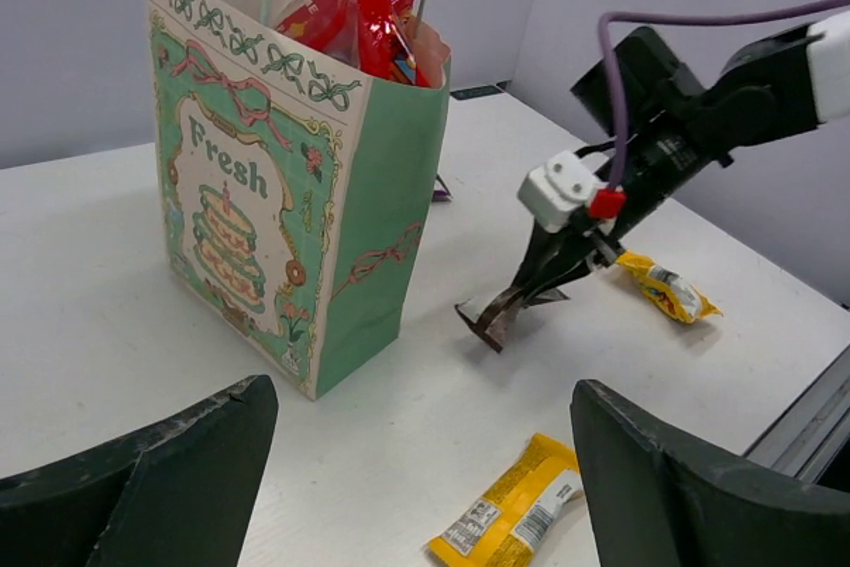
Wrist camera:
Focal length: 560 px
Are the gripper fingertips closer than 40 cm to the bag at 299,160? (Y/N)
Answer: Y
